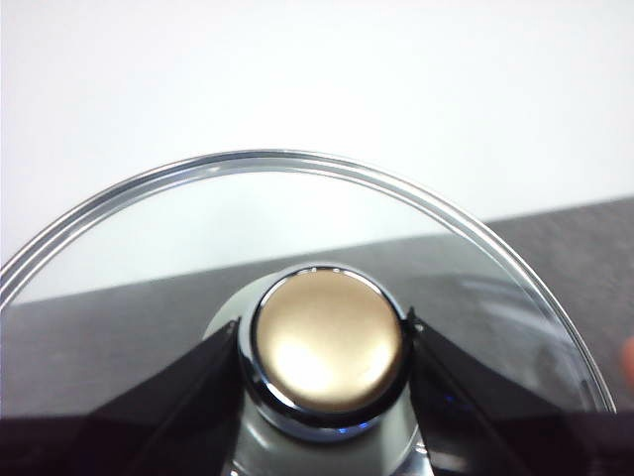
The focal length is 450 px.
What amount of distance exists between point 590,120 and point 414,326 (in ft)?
3.018

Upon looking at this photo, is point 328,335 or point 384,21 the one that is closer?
point 328,335

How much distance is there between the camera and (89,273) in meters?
0.731

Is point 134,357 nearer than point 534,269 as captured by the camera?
Yes

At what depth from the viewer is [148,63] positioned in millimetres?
629

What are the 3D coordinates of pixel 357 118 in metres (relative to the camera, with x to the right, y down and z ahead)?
(0.053, -0.197, 0.739)

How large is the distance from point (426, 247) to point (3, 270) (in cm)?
73.2

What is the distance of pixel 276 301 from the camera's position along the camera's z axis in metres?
0.104

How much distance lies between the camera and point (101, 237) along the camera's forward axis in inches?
27.82

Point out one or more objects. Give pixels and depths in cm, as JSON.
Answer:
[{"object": "lid", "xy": [296, 160], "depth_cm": 26.0}]

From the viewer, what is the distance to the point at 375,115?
745 millimetres

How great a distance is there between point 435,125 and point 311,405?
2.471ft

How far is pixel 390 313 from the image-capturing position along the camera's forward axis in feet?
0.347

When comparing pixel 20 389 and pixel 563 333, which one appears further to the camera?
pixel 20 389

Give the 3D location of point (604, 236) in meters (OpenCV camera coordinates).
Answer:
(0.533, -0.004, 0.861)

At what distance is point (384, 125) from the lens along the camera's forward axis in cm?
75.6

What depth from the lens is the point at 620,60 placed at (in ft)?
2.667

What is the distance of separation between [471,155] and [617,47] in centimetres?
31.4
